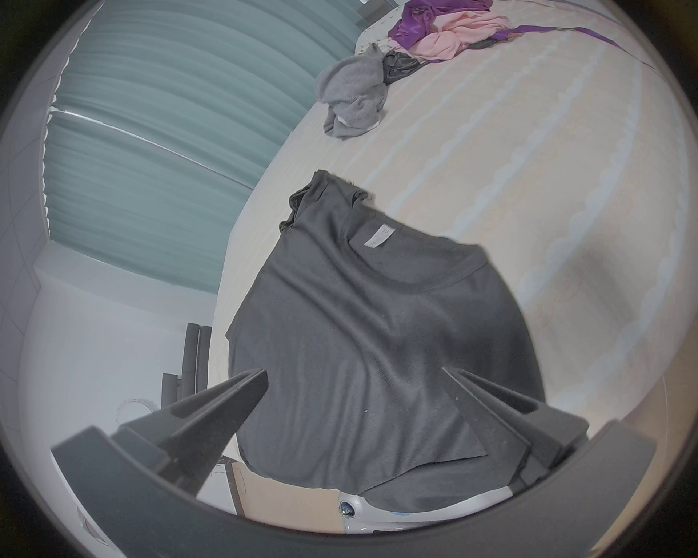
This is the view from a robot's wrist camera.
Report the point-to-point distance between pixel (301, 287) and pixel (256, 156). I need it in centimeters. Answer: approx. 149.1 centimetres
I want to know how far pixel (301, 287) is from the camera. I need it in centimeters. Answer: approx. 27.9 centimetres
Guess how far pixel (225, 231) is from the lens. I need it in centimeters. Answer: approx. 161.8 centimetres
